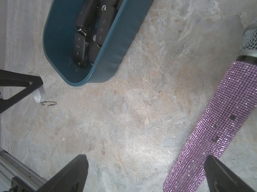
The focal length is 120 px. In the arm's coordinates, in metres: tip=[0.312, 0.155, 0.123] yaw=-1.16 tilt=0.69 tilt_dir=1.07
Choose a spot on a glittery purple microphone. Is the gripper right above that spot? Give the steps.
Glittery purple microphone: pixel (230, 116)
Spot straight below the gripper: (177, 127)
Error right in the picture ≈ 0.065 m
Error up in the picture ≈ 0.026 m
Picture right, in the arm's axes = (cos(yaw), sin(yaw)) = (cos(-1.16), sin(-1.16)) = (0.399, -0.917)
Picture up, in the arm's axes = (-sin(yaw), cos(yaw)) = (0.917, 0.399)
Move = error right * picture right + error up * picture up = 0.065 * (0.399, -0.917) + 0.026 * (0.917, 0.399) = (0.050, -0.049) m
New position = tip + move = (0.312, 0.155) + (0.050, -0.049) = (0.362, 0.106) m
Distance to move = sqrt(0.050^2 + (-0.049)^2) = 0.070 m
Lined up (within 0.02 m)? 0.070 >= 0.02, so no
